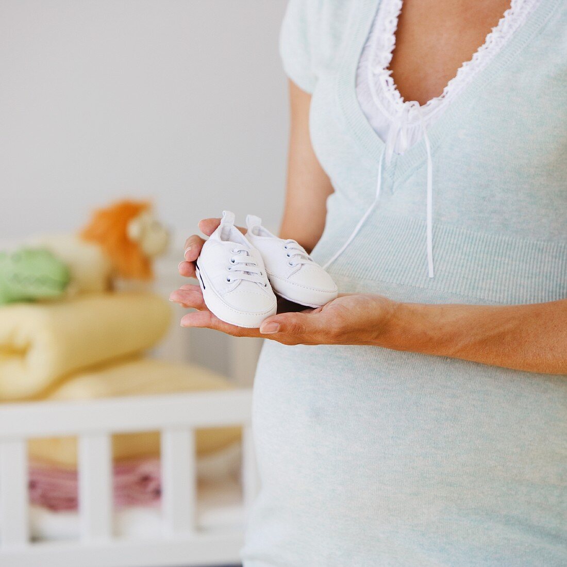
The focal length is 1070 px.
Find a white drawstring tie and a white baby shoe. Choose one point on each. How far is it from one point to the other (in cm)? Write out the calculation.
White drawstring tie: pixel (389, 154), depth ≈ 96.8 cm
White baby shoe: pixel (234, 278), depth ≈ 89.3 cm
Gap in the image plane ≈ 17.7 cm
Depth gap = 96.8 - 89.3 = 7.5 cm
Total distance = sqrt(gap in the image plane^2 + depth gap^2) = sqrt(17.7^2 + 7.5^2) = 19.2 cm
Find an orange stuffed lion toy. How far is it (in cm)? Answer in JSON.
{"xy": [112, 247], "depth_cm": 163.5}
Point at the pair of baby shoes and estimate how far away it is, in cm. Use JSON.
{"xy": [256, 273], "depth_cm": 91.1}
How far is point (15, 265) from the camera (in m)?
1.478
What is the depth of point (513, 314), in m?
0.870
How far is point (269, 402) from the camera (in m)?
0.963
